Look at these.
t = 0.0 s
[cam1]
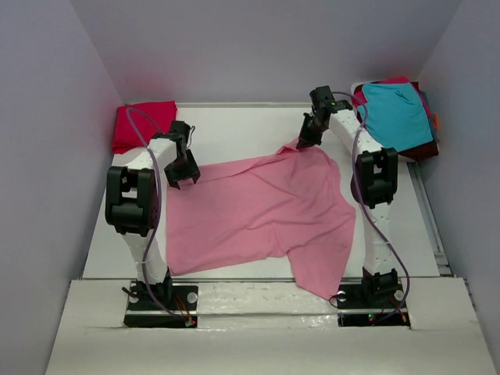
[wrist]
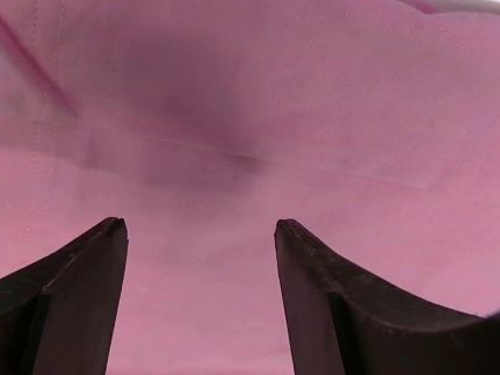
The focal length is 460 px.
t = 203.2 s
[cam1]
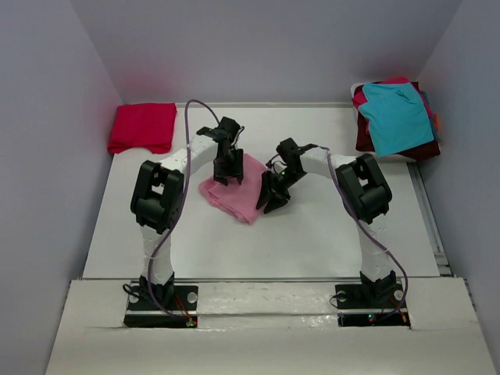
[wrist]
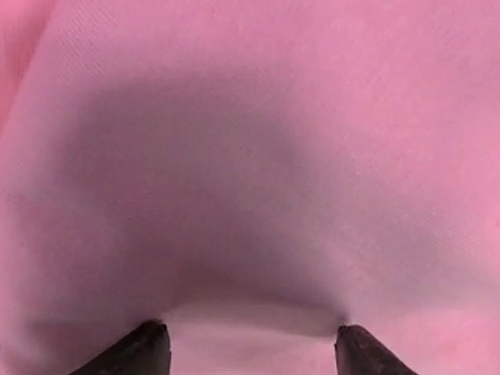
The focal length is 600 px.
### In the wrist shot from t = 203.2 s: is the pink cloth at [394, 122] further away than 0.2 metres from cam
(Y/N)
N

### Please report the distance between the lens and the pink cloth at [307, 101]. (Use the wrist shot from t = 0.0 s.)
around 0.151 metres

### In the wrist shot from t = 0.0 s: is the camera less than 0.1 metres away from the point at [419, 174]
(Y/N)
N

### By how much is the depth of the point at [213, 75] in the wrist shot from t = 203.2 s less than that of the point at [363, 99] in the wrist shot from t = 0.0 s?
0.035 metres

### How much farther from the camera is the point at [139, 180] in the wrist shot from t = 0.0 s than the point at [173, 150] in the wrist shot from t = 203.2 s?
0.046 metres

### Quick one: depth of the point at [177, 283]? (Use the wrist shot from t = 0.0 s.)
around 0.201 metres

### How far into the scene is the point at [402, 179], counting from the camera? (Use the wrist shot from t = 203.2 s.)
around 0.129 metres

